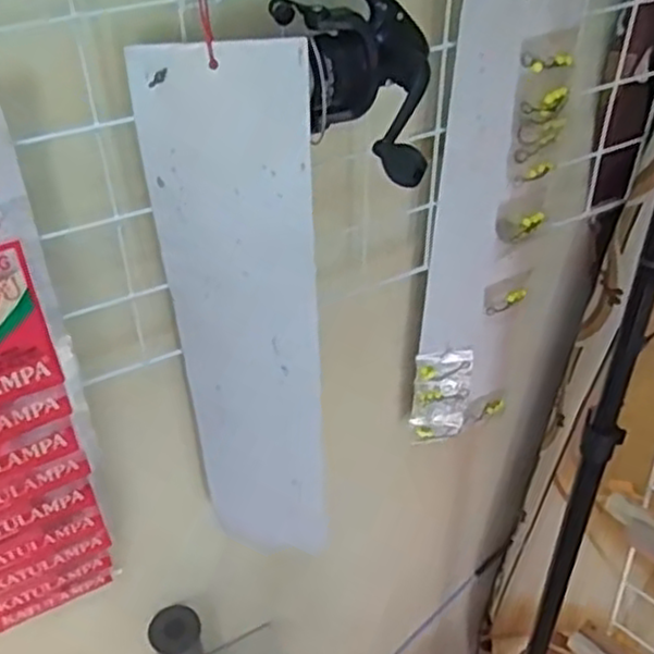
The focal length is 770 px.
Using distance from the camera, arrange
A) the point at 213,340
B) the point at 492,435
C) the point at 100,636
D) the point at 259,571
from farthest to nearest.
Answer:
the point at 492,435 → the point at 259,571 → the point at 100,636 → the point at 213,340

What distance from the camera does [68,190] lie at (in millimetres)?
458

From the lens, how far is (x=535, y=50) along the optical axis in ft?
1.73

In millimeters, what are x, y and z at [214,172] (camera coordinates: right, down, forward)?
(-65, -90, 444)

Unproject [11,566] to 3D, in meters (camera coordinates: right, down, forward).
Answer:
(-0.234, 0.178, 0.557)

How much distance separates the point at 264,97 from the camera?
423mm

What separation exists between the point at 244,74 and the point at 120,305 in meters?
0.17

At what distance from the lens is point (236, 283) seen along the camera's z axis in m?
0.49

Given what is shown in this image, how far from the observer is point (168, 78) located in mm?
415

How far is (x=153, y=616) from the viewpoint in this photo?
72.3cm

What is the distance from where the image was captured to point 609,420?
1.910ft

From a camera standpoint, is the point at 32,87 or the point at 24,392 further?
the point at 24,392

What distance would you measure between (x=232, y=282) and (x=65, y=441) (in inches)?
6.18

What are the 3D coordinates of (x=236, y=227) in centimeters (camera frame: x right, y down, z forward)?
(-5.5, -6.0, 46.5)

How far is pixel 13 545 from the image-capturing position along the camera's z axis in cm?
54.1

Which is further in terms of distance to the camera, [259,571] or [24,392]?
[259,571]

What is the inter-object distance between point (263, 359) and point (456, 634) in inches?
30.94

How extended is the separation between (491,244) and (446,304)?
0.06 meters

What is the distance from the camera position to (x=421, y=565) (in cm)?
94.7

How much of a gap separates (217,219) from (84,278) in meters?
0.10

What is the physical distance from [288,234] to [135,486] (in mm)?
277

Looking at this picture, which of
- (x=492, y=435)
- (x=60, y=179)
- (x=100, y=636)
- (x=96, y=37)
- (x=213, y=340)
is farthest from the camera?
(x=492, y=435)

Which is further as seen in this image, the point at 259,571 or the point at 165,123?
the point at 259,571
